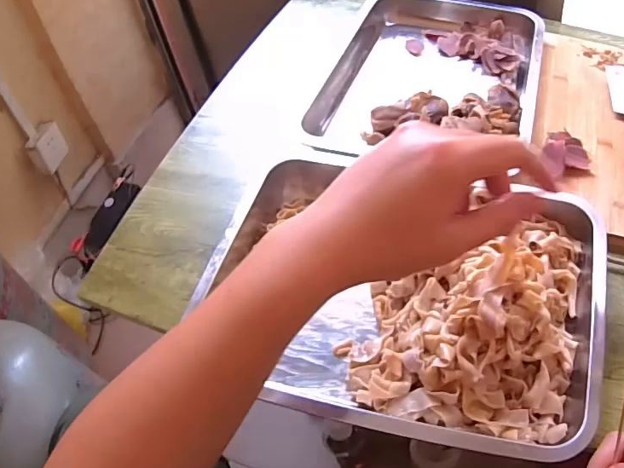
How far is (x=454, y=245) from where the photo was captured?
0.901ft

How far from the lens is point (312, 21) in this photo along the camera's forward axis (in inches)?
30.25

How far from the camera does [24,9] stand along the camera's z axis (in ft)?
2.958

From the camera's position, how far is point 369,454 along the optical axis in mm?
859

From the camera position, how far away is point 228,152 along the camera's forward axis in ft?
2.066

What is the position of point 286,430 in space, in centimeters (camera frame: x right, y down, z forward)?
(-5.2, 36.3, 92.6)

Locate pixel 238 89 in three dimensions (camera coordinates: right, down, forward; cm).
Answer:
(-10.2, -19.6, 69.4)

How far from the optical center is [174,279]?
53.6cm

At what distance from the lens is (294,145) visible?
589 millimetres

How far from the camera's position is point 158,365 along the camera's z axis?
0.273m

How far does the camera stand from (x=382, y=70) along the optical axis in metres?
0.688

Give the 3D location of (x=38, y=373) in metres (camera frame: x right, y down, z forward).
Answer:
(-0.315, 0.157, 0.523)
